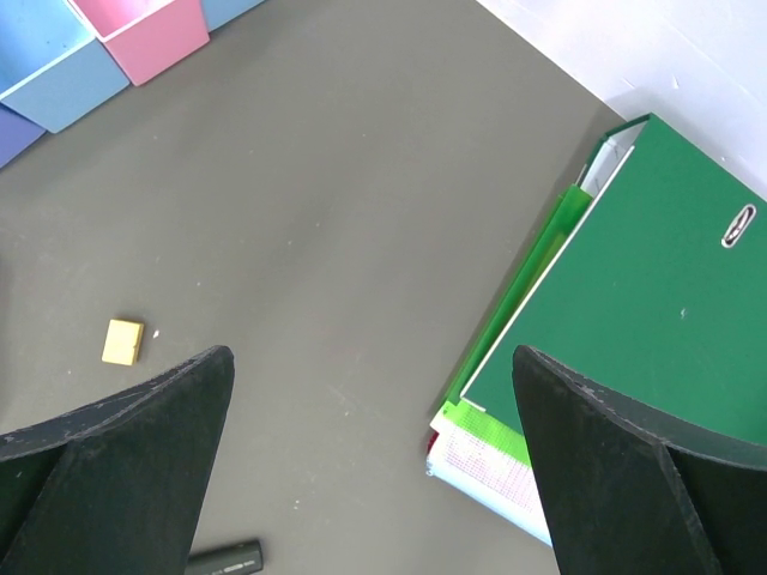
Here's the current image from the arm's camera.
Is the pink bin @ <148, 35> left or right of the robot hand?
left
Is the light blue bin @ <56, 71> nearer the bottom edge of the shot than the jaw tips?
no
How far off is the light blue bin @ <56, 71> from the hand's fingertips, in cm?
approx. 30.8 cm
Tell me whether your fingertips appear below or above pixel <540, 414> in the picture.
above
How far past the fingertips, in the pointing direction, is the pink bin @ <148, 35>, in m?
approx. 0.270 m
